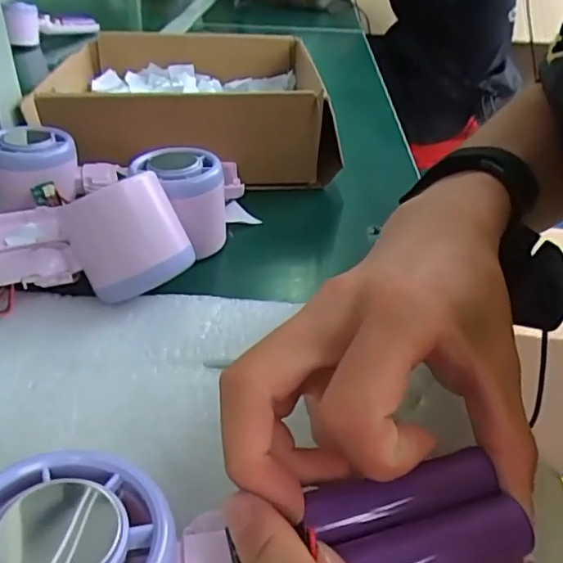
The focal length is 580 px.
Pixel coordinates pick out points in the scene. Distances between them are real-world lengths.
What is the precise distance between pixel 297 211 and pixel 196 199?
0.111 meters

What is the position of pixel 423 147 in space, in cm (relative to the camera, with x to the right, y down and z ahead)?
(32.8, -30.9, 133.2)

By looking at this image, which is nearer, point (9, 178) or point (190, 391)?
point (190, 391)

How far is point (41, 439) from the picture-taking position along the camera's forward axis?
0.230 meters

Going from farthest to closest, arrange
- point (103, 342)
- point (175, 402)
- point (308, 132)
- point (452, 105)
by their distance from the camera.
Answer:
point (452, 105) → point (308, 132) → point (103, 342) → point (175, 402)

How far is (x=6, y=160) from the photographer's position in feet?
1.160

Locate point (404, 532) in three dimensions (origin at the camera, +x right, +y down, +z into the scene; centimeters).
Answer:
(3.7, 7.5, 17.2)

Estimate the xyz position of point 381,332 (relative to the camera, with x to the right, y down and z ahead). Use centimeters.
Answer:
(2.9, 1.5, 16.4)

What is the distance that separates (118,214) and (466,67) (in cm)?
124.7

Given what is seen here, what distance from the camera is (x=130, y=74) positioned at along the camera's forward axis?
551mm

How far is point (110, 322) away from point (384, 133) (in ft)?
1.283

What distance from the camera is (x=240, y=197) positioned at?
1.329ft

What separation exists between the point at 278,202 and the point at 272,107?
68 mm

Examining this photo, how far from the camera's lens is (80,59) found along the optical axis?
1.699ft

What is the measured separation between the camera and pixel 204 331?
28.5 cm

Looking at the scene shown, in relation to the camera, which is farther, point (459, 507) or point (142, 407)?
point (142, 407)

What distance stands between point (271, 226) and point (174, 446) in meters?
0.208

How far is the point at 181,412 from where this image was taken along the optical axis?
0.245 m

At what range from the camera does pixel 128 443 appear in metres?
0.229

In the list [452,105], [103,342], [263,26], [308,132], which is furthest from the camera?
[452,105]

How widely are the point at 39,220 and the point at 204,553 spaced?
0.255m

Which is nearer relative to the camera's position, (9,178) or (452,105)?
(9,178)

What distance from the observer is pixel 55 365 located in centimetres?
26.8
